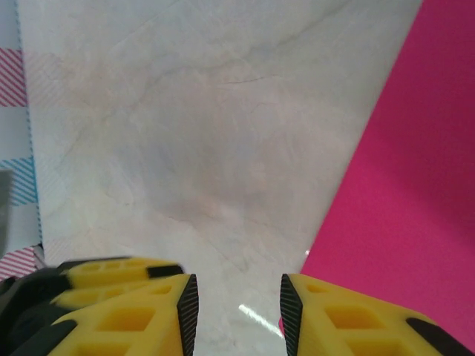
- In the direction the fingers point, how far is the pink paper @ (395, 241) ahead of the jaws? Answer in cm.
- Approx. 4.6 cm
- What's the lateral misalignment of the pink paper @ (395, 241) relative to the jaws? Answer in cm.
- Right by 7.7 cm
